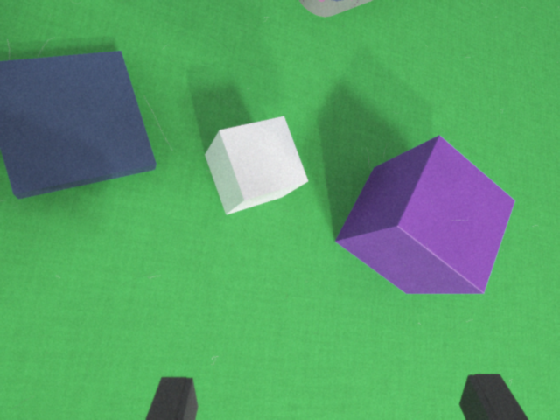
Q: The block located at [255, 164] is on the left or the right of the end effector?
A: left
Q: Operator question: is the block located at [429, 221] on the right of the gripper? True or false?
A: true
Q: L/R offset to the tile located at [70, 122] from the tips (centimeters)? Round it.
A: 9 centimeters to the left
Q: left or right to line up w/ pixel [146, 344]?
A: left
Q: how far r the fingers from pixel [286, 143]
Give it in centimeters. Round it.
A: 10 centimeters
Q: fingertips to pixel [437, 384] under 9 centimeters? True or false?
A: false
